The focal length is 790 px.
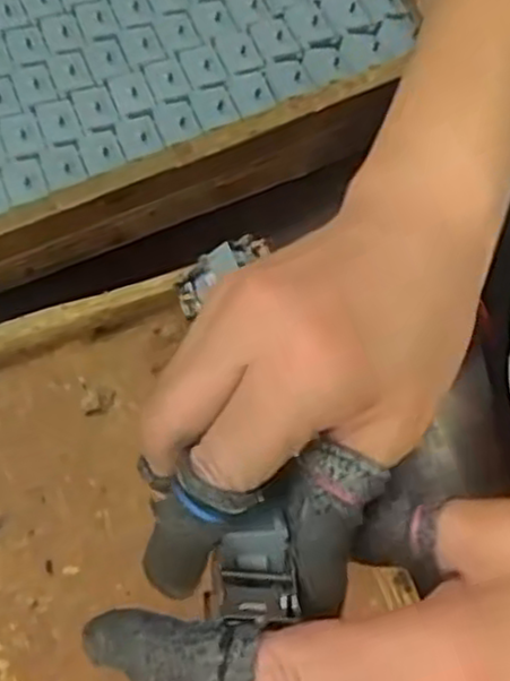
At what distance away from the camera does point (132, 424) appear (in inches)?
17.69

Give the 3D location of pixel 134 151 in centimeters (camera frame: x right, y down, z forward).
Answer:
(-7.0, -10.9, 45.1)

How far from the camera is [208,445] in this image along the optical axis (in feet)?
0.750

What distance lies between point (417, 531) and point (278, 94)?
0.984 feet

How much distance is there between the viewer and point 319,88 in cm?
45.2

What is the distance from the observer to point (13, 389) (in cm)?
45.3

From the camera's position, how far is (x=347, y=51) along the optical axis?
0.467 m

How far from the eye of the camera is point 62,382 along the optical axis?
0.456m

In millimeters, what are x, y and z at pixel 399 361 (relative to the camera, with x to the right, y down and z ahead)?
(42, 6, 231)

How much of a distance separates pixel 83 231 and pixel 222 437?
10.76 inches

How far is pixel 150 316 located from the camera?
1.545 ft

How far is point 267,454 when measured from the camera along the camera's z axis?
0.225m

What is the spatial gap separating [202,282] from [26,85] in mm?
162

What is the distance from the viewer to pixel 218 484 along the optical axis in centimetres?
22.3

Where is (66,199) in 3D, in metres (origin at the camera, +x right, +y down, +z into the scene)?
(-0.106, -0.079, 0.439)

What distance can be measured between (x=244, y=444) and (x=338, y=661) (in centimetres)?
6.1

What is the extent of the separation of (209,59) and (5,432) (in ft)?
0.820
